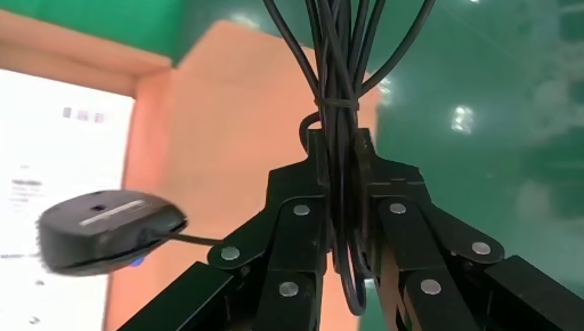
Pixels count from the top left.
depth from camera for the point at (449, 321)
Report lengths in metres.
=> 0.082
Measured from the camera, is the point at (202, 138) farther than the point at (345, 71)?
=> Yes
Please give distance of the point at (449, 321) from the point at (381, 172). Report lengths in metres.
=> 0.056
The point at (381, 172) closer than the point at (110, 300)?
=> Yes
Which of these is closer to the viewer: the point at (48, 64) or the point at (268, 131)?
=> point at (48, 64)
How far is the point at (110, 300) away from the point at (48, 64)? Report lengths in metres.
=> 0.187
